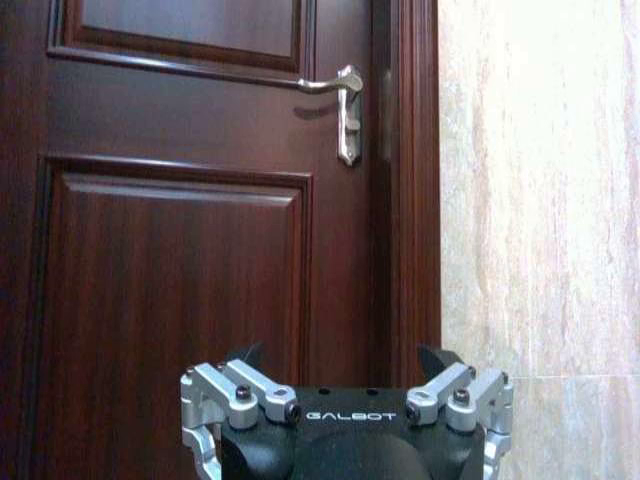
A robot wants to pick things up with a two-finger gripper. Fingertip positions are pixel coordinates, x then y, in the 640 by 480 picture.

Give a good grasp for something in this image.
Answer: [[317, 100], [365, 93]]

